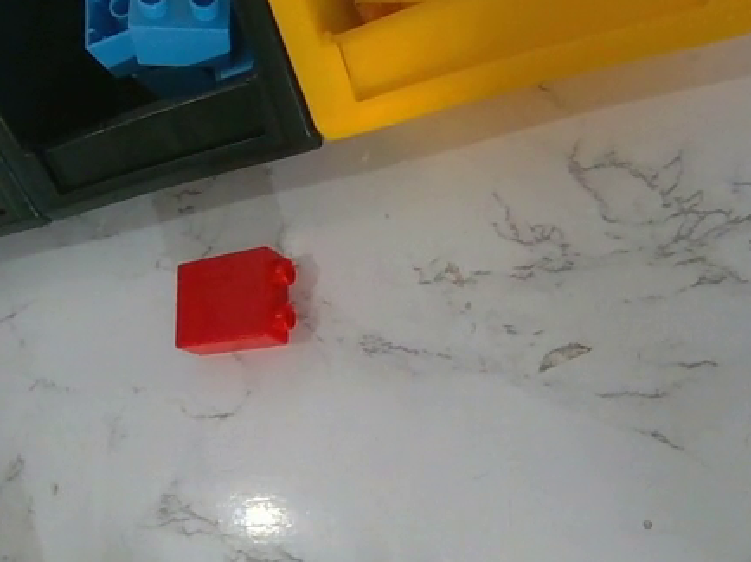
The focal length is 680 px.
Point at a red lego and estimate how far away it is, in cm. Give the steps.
Position in the image: (234, 298)
Opposite edges: (177, 300), (288, 300)
Span in the image = 288 − 177 = 111 px
True span ≈ 4.1 cm
Distance from the camera = focal length × true span ÷ span in the image = 680 × 4.1 ÷ 111 = 25.1 cm
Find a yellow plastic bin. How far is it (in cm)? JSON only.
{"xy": [564, 14], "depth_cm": 17.3}
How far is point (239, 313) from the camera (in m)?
0.232
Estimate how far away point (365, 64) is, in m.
0.194
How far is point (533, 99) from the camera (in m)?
0.212
